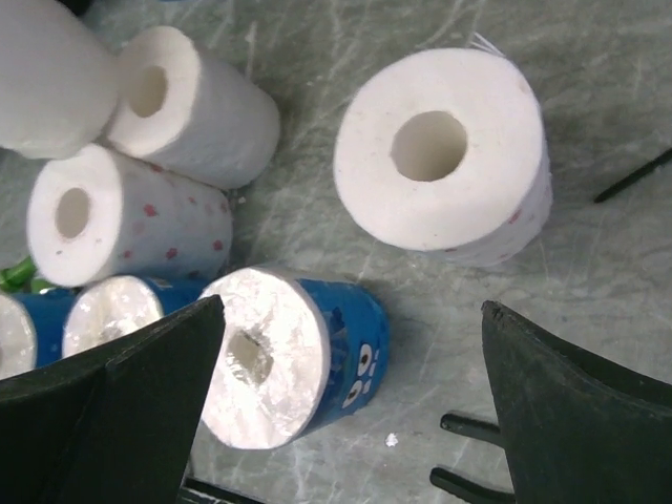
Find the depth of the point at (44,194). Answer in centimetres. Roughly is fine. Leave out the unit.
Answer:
37
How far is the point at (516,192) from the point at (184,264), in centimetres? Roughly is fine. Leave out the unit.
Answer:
28
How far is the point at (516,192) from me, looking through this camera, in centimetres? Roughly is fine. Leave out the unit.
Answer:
21
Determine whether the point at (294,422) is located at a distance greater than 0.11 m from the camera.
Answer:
Yes.
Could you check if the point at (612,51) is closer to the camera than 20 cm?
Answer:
No.
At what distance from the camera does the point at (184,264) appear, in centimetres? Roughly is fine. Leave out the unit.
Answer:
39
